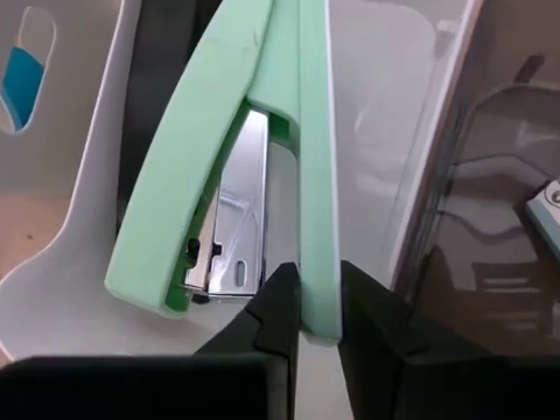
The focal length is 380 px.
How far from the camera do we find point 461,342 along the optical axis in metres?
0.062

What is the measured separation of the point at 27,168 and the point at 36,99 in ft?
0.114

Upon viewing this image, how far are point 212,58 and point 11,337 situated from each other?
12.6 centimetres

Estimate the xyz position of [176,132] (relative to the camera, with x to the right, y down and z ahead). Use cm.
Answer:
(-3.0, -2.2, 10.9)

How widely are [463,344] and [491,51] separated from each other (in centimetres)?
15.6

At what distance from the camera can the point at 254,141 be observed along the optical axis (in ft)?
0.409

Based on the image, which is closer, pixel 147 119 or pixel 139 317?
pixel 147 119

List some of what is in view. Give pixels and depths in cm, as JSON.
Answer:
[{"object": "mint stapler", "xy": [235, 163], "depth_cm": 12.6}]

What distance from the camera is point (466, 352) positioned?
0.190 feet

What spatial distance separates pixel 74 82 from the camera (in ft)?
0.635

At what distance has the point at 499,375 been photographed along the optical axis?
0.118 feet

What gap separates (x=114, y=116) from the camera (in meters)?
0.166

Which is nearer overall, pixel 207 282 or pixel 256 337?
pixel 256 337

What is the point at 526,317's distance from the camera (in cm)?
15.9

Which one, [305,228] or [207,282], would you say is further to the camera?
[207,282]

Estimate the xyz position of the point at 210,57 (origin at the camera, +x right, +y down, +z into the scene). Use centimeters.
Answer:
(-2.1, -4.5, 11.1)

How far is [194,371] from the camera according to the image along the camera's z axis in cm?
3.4

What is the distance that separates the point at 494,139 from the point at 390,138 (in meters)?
0.044
